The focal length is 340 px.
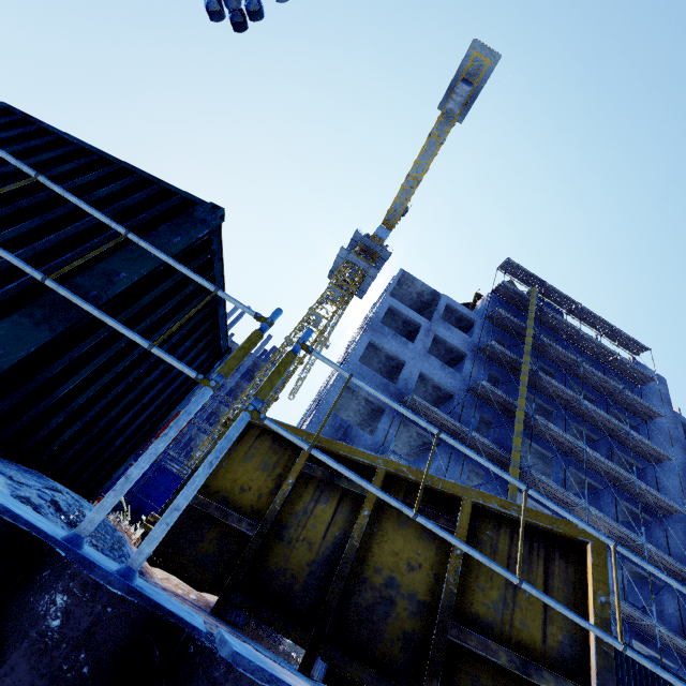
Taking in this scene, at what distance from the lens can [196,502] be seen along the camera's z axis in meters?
3.31

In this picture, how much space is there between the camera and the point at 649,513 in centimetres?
2348

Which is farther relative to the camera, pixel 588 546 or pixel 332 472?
pixel 332 472

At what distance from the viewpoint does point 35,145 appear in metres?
3.33

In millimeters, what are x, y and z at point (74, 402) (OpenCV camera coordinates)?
(-2237, 496, 2857)

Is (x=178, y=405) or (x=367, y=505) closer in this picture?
(x=367, y=505)

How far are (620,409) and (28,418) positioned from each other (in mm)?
36794

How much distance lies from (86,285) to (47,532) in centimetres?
187

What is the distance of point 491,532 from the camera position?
2.86 metres

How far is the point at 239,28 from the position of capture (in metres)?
10.1

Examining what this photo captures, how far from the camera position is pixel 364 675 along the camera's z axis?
2291 millimetres

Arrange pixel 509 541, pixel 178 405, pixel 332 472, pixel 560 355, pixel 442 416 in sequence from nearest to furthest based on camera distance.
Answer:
1. pixel 509 541
2. pixel 332 472
3. pixel 178 405
4. pixel 442 416
5. pixel 560 355

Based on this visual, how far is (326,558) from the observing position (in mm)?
2867

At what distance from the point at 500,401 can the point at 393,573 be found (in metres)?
22.6

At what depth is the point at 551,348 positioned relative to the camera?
27.8 metres

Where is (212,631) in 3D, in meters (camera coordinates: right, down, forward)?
(-0.63, 1.41, 1.67)

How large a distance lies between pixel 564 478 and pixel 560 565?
24448 millimetres

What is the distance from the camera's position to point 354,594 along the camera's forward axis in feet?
8.75

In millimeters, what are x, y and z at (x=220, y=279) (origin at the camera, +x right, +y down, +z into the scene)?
(-1440, -748, 4023)

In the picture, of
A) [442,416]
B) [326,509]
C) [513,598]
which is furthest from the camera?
[442,416]

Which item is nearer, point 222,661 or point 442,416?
point 222,661

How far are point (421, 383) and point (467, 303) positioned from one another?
1249cm

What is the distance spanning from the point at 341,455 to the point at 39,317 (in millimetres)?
2689
